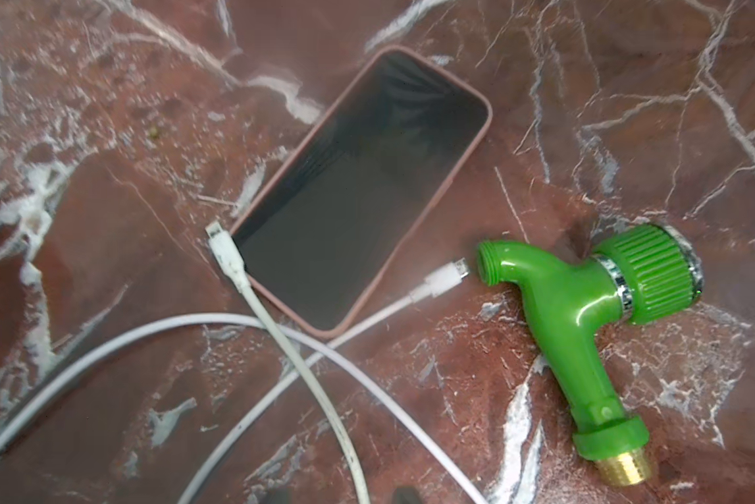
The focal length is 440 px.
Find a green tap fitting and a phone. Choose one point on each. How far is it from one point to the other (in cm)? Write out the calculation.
Green tap fitting: pixel (639, 279), depth ≈ 18.5 cm
Phone: pixel (328, 221), depth ≈ 22.4 cm
Offset in the image plane ≈ 13.3 cm
Depth offset = 22.4 - 18.5 = 3.9 cm
Total distance = sqrt(offset in the image plane^2 + depth offset^2) = sqrt(13.3^2 + 3.9^2) = 13.9 cm
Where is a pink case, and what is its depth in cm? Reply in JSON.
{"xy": [323, 334], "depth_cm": 20.6}
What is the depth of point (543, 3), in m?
0.274
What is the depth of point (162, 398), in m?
0.208
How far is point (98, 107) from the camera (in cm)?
25.8
